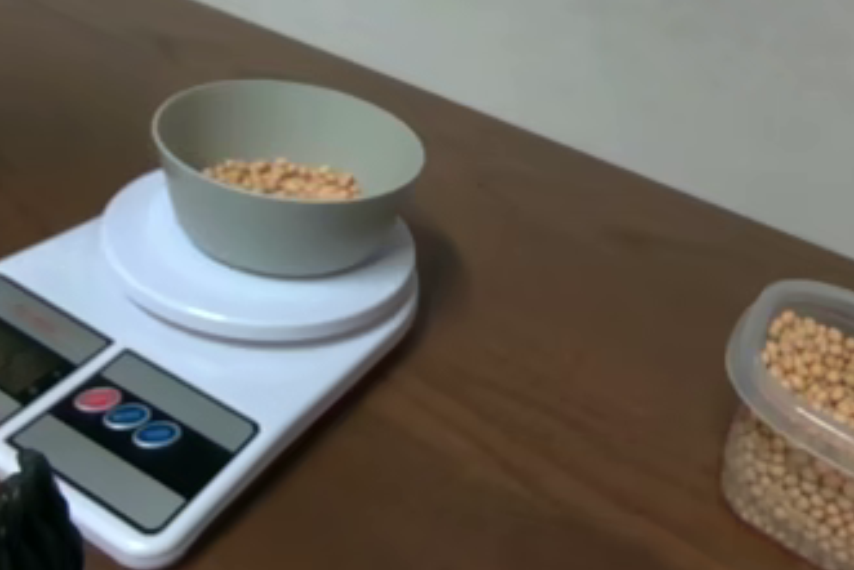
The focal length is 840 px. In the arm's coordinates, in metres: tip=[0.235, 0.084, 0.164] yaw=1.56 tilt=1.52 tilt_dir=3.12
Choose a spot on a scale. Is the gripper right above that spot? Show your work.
Scale: at (143, 362)
Spot straight below the gripper: below the image
Gap right in the image: about -0.100 m
Gap up in the image: about 0.196 m
Image right, in the arm's axes = (cos(yaw), sin(yaw)) = (cos(1.56), sin(1.56)) = (0.011, 1.000)
Image up, in the arm's axes = (-sin(yaw), cos(yaw)) = (-1.000, 0.011)
Move = gap right * image right + gap up * image up = -0.100 * (0.011, 1.000) + 0.196 * (-1.000, 0.011) = (-0.197, -0.098) m
New position = tip + move = (0.235, 0.084) + (-0.197, -0.098) = (0.038, -0.014) m
Length of the move = sqrt((-0.197)^2 + (-0.098)^2) = 0.220 m
Lined up (within 0.02 m)? 0.220 >= 0.02, so no
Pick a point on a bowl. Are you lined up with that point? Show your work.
Bowl: at (238, 119)
Spot straight below the gripper: below the image
Gap right in the image: about -0.101 m
Gap up in the image: about 0.327 m
Image right, in the arm's axes = (cos(yaw), sin(yaw)) = (cos(1.56), sin(1.56)) = (0.011, 1.000)
Image up, in the arm's axes = (-sin(yaw), cos(yaw)) = (-1.000, 0.011)
Move = gap right * image right + gap up * image up = -0.101 * (0.011, 1.000) + 0.327 * (-1.000, 0.011) = (-0.328, -0.097) m
New position = tip + move = (0.235, 0.084) + (-0.328, -0.097) = (-0.093, -0.013) m
Length of the move = sqrt((-0.328)^2 + (-0.097)^2) = 0.342 m
Lined up (within 0.02 m)? 0.342 >= 0.02, so no
